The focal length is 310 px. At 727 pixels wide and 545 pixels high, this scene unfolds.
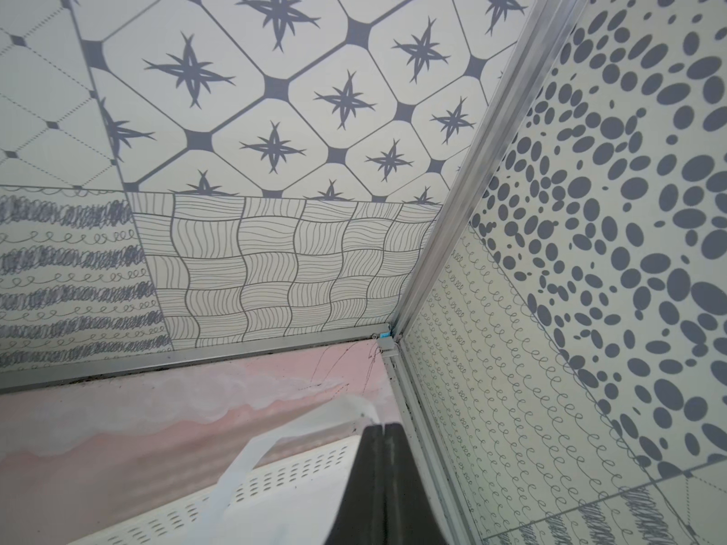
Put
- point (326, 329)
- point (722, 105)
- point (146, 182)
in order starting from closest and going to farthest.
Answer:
point (722, 105)
point (146, 182)
point (326, 329)

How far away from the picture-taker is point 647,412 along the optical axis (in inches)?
9.60

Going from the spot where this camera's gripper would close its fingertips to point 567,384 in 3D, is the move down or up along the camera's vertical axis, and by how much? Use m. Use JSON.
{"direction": "down", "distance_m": 0.061}

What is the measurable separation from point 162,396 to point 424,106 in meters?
0.49

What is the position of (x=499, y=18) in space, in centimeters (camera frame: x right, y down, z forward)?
(13.9, -24.1, 29.8)

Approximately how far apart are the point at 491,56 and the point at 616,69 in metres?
0.12

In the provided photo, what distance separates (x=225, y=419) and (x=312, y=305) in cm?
19.5

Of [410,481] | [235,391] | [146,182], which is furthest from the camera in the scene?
[235,391]

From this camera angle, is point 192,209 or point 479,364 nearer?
point 192,209

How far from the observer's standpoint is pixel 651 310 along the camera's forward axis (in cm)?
23.8

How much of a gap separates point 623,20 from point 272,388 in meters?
0.57

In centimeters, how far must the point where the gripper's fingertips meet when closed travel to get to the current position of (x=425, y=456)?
46.5

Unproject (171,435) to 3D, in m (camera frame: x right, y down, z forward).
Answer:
(-0.247, 0.197, 0.413)

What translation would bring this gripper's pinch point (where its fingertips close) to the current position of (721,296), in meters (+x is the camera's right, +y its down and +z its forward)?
(0.244, -0.033, 0.103)

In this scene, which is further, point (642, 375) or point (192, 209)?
point (192, 209)

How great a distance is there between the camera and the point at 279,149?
32.8 cm

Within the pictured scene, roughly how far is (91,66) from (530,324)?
0.47 metres

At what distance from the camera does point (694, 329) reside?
21.2 centimetres

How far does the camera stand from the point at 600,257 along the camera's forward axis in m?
0.27

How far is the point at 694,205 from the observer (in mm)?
209

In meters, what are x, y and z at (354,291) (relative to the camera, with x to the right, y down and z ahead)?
(-0.015, 0.030, 0.533)

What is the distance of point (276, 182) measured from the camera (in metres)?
0.35

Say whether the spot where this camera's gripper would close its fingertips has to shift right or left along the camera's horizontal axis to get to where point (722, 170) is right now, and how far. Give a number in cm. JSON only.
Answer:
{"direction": "right", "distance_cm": 24.2}

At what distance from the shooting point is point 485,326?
0.42 meters

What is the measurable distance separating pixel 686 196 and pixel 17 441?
0.70 metres

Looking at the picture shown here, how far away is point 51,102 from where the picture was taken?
0.25 m

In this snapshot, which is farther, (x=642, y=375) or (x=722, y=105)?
(x=642, y=375)
